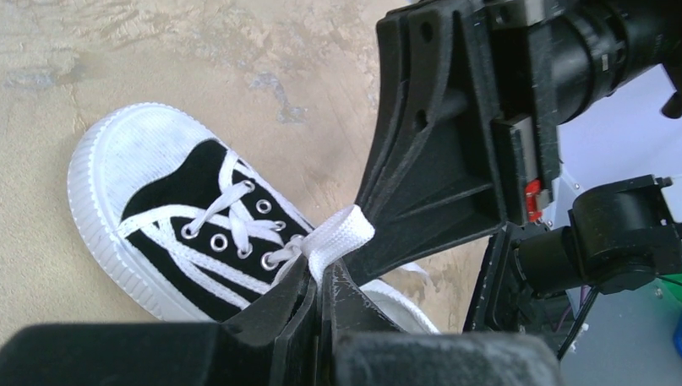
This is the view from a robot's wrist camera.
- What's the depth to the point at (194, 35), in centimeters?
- 29.5 cm
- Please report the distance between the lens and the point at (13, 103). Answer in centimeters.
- 20.2 cm
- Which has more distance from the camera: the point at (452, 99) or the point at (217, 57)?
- the point at (217, 57)
